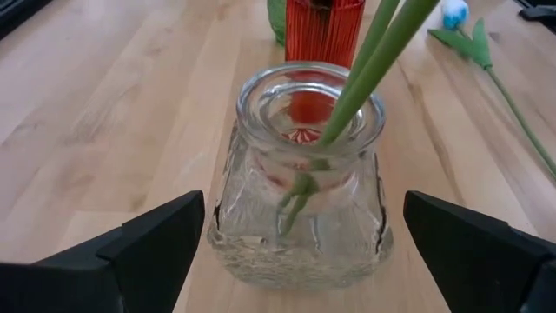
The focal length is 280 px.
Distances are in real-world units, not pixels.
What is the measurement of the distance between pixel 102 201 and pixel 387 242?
0.701 feet

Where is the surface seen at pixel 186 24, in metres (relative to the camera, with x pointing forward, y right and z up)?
(0.404, -0.136, 0.195)

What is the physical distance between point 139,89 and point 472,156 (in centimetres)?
33.6

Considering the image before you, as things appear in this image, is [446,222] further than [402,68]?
No

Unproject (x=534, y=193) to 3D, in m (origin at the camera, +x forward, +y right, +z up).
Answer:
(0.221, 0.202, -0.027)

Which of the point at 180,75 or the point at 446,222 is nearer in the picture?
the point at 446,222

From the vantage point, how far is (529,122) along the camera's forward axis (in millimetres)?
273

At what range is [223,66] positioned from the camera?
0.335 metres

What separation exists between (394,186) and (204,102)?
0.656ft

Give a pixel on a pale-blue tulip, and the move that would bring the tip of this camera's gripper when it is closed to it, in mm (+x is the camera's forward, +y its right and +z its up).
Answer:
[453, 13], offset (252, 214, 208)

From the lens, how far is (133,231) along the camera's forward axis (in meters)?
0.073

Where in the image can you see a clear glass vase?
(299, 188)

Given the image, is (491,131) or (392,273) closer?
(392,273)

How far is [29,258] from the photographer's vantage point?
0.611 ft

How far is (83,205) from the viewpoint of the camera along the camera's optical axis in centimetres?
21.2

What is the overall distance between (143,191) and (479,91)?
350 mm

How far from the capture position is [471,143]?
0.255m

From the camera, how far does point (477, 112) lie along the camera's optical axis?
0.282m

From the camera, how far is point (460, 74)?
325 mm
